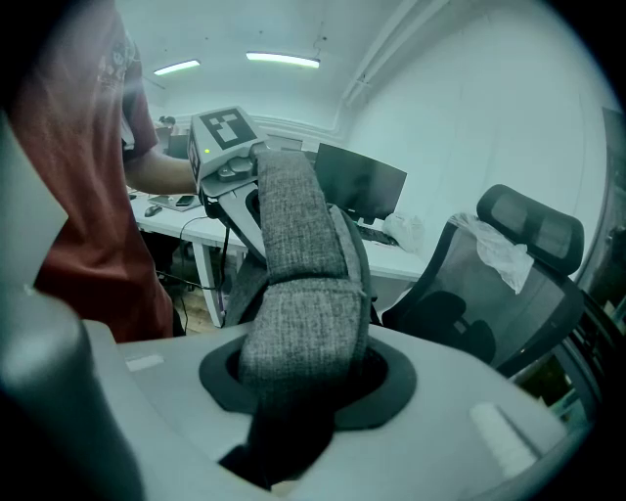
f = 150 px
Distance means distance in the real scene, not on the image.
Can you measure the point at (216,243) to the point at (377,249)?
828 millimeters.
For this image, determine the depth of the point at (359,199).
1013 millimeters.
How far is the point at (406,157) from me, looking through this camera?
1202 millimeters.
